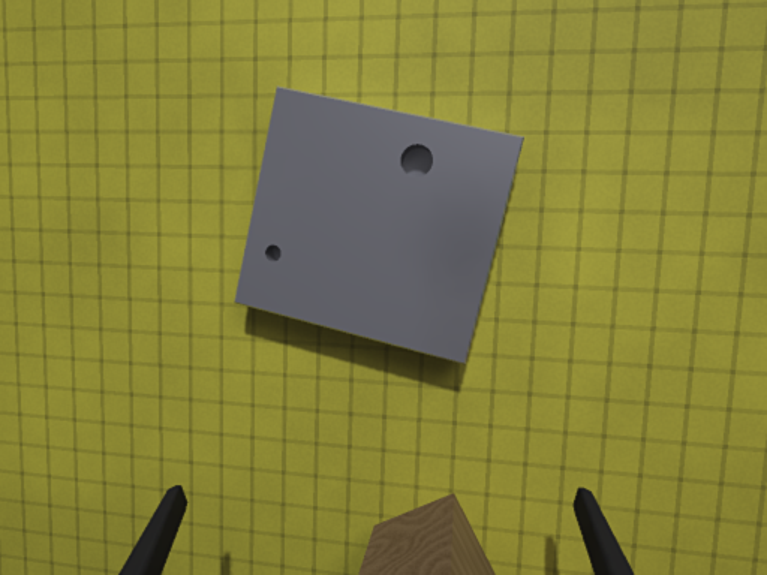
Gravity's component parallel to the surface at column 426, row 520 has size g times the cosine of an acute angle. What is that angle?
0 deg
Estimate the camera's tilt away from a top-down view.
11 deg
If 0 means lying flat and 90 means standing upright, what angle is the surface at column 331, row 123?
0 deg
